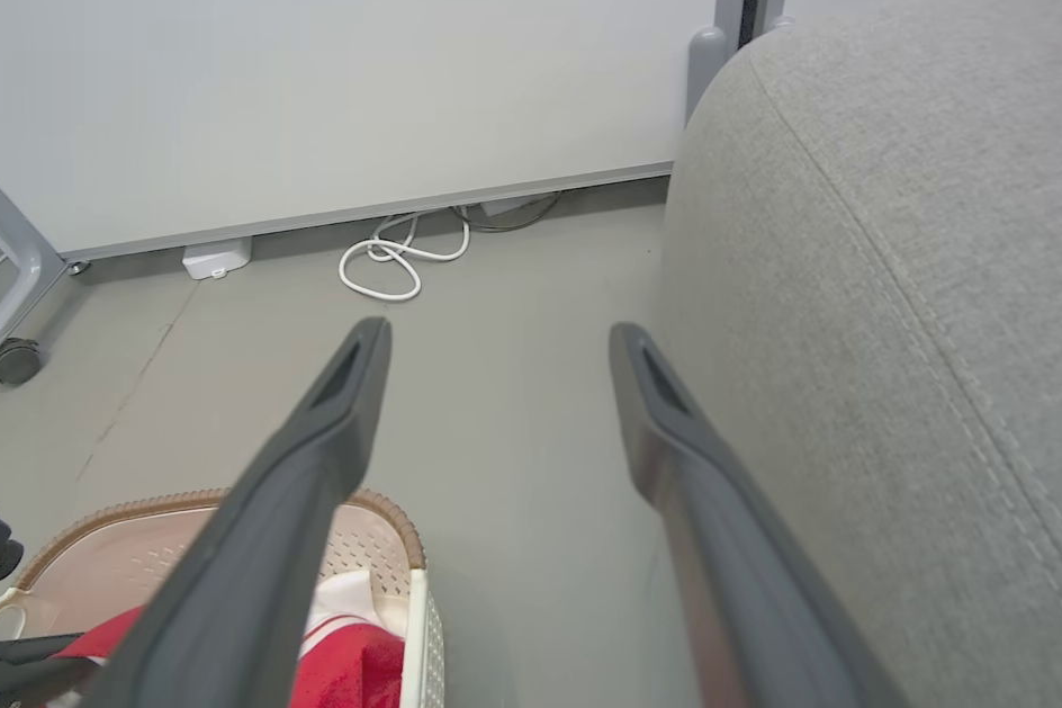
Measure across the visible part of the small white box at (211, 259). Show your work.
Actual size ≈ 9.8 cm
Endpoints: (184, 264), (249, 254)
Size in pixels = √((249 − 184)² + (264 − 254)²) = 66 px
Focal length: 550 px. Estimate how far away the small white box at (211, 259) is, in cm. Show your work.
Distance from the camera = focal length × actual size ÷ size in pixels = 550 × 9.8 ÷ 66 = 81.7 cm
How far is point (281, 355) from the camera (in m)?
0.69
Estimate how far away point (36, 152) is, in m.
0.69
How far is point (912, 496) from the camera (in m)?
0.16
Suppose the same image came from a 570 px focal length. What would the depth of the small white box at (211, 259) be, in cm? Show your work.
Distance from the camera = focal length × actual size ÷ size in pixels = 570 × 9.8 ÷ 66 = 84.6 cm
